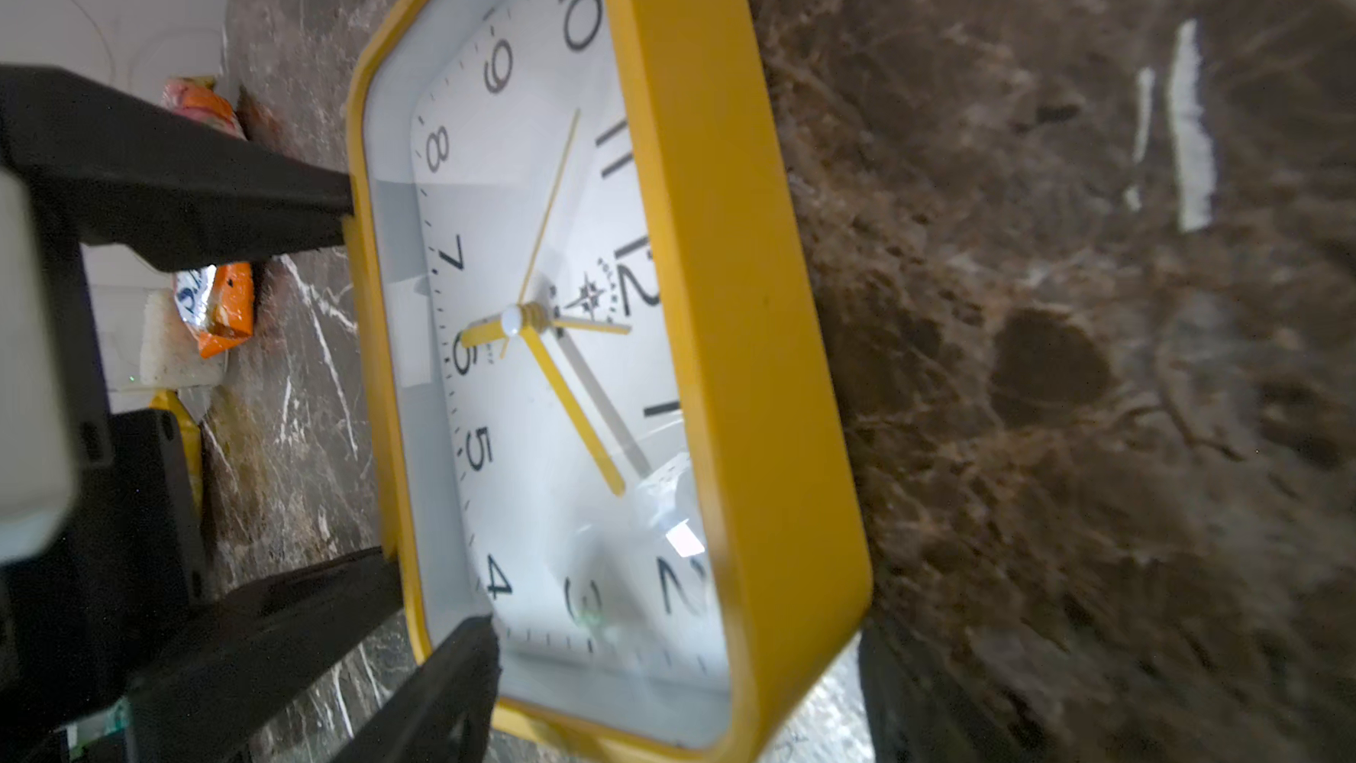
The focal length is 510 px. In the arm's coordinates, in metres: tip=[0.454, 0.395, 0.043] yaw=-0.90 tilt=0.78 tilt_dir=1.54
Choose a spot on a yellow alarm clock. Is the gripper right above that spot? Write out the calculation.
Yellow alarm clock: at (618, 495)
Going straight down, the gripper lands at: (677, 642)
Gap right in the image ≈ -0.009 m
Gap up in the image ≈ 0.025 m
Image right, in the arm's axes = (cos(yaw), sin(yaw)) = (cos(-0.90), sin(-0.90)) = (0.622, -0.783)
Image up, in the arm's axes = (-sin(yaw), cos(yaw)) = (0.783, 0.622)
Move = gap right * image right + gap up * image up = -0.009 * (0.622, -0.783) + 0.025 * (0.783, 0.622) = (0.014, 0.023) m
New position = tip + move = (0.454, 0.395) + (0.014, 0.023) = (0.468, 0.418) m
Length of the move = sqrt(0.014^2 + 0.023^2) = 0.027 m
Lined up (within 0.02 m)? 0.027 >= 0.02, so no
